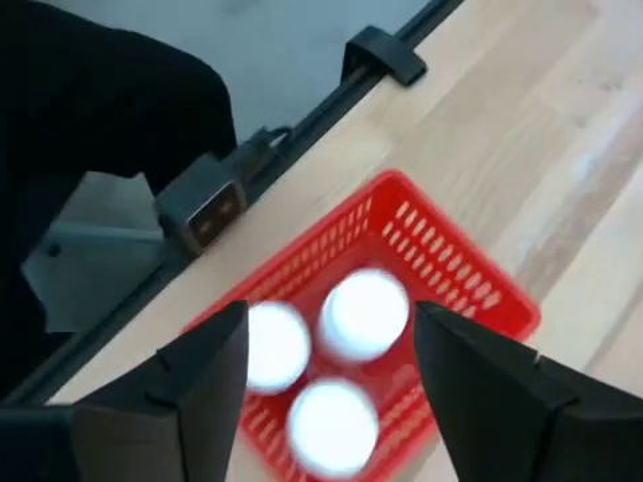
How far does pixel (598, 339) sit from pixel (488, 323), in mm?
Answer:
89 millimetres
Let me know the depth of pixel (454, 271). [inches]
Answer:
10.2 inches
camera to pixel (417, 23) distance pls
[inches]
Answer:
14.4 inches
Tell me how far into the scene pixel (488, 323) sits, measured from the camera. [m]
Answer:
0.251 metres
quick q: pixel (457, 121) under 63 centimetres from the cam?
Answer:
yes
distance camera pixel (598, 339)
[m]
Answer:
0.284 metres
